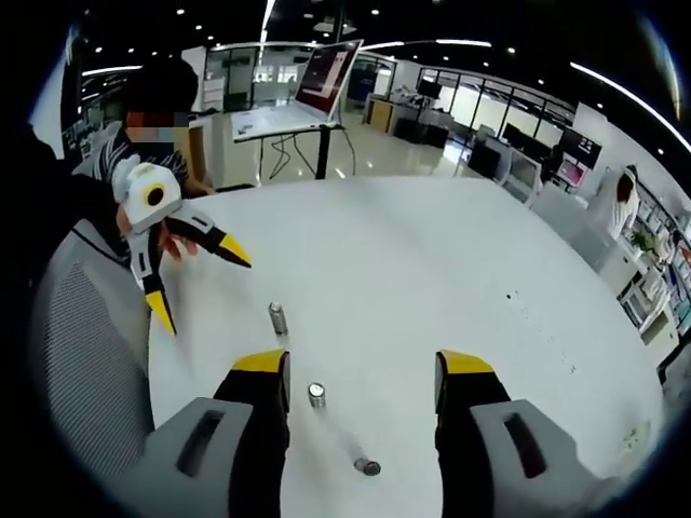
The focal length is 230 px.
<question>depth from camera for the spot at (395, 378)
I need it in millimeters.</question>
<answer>241</answer>
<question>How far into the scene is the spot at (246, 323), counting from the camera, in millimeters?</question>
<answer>266</answer>
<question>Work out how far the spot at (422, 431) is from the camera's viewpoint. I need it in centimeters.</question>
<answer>19.1</answer>
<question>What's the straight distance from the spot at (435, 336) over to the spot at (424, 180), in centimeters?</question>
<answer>58.8</answer>
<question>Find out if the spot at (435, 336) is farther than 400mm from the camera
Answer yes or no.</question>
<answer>No</answer>
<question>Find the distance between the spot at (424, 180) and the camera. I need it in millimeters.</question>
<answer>732</answer>
